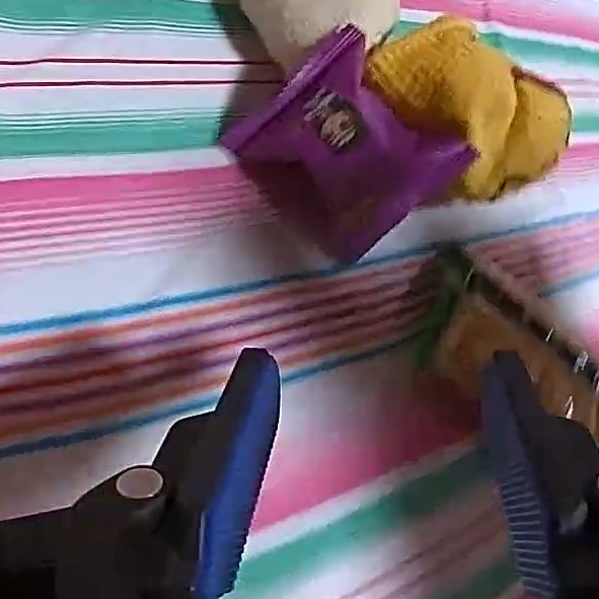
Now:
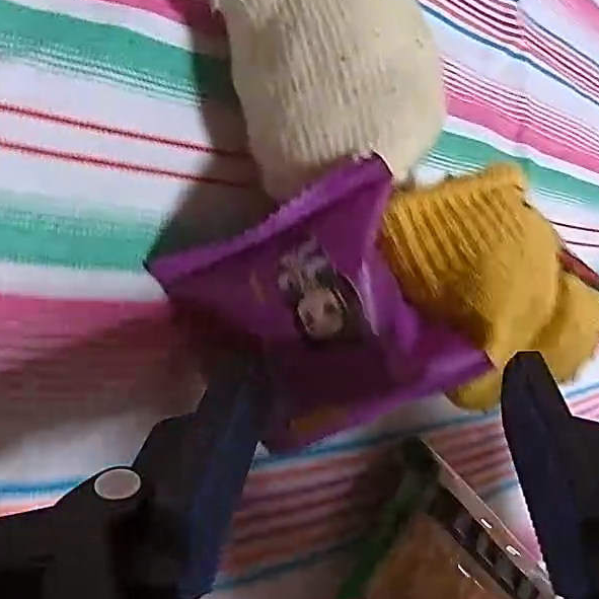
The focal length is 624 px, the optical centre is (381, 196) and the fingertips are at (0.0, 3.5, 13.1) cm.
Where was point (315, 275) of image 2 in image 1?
[329, 105]
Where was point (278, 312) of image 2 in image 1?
[312, 142]
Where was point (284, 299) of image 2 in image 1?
[313, 129]
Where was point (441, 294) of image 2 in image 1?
[424, 108]
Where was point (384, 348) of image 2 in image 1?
[394, 150]
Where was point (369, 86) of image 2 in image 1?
out of view
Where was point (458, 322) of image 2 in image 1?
[443, 127]
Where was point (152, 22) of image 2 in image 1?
out of view
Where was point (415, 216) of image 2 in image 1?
[390, 60]
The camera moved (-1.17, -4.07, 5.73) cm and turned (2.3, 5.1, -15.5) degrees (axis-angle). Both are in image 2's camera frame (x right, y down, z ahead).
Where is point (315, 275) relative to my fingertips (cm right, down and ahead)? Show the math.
In image 1: (329, 105)
Lens distortion: small
With the camera's turn undone = (329, 105) rotated by (-2.3, -5.1, 15.5) degrees = (297, 111)
Parallax in y = 111 − 275 = -164 px
Pixels from centre = 111 − 196 = -85 px
Depth = (focal length × move down − pixels from centre × move ahead) ÷ parallax = (624 × (-4.07) − (-85) × 5.73) ÷ (-164) = (-2539.68 − (-487.05)) ÷ (-164) = -2052.63 ÷ (-164) = 12.5 cm
Right of the camera = (x − centre x) × depth ÷ focal length = (315 − 381) × 12.5 ÷ 624 = -1.3 cm
Down from the camera = (y − centre y) × depth ÷ focal length = (275 − 196) × 12.5 ÷ 624 = 1.6 cm
Offset = (right, down, depth) − fingertips = (-1.3, 1.6, 12.5) − (0.0, 3.5, 13.1) = (-1.3, -1.9, -0.6) cm
Would closing now pinch that exact spot? no
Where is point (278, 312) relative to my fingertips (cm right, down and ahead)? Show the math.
In image 1: (312, 142)
Lens distortion: small
With the camera's turn undone = (312, 142) rotated by (-2.3, -5.1, 15.5) degrees = (270, 142)
Parallax in y = 142 − 312 = -170 px
Pixels from centre = 142 − 196 = -54 px
Depth = (focal length × move down − pixels from centre × move ahead) ÷ parallax = (624 × (-4.07) − (-54) × 5.73) ÷ (-170) = (-2539.68 − (-309.42)) ÷ (-170) = -2230.26 ÷ (-170) = 13.1 cm
Right of the camera = (x − centre x) × depth ÷ focal length = (278 − 381) × 13.1 ÷ 624 = -2.2 cm
Down from the camera = (y − centre y) × depth ÷ focal length = (312 − 196) × 13.1 ÷ 624 = 2.4 cm
Offset = (right, down, depth) − fingertips = (-2.2, 2.4, 13.1) − (0.0, 3.5, 13.1) = (-2.2, -1.1, 0.0) cm
Would closing now pinch that exact spot? maybe
